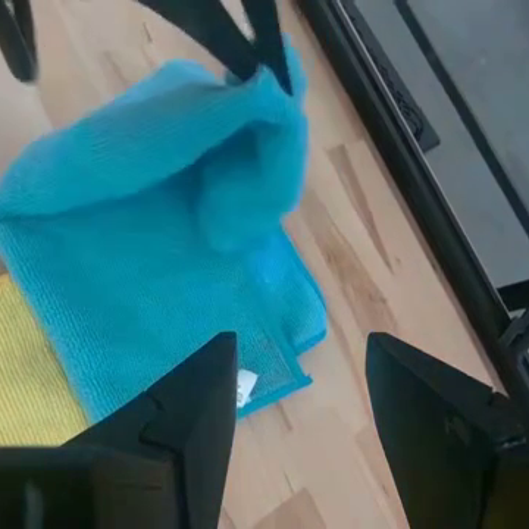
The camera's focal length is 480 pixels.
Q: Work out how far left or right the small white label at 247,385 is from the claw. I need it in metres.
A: 0.018 metres left to line up with the small white label at 247,385.
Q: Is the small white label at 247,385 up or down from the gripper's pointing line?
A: To aim directly at the small white label at 247,385, the end effector must shift, in its own frame, down.
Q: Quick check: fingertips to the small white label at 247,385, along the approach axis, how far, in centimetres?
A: About 13.4 centimetres, forward only.
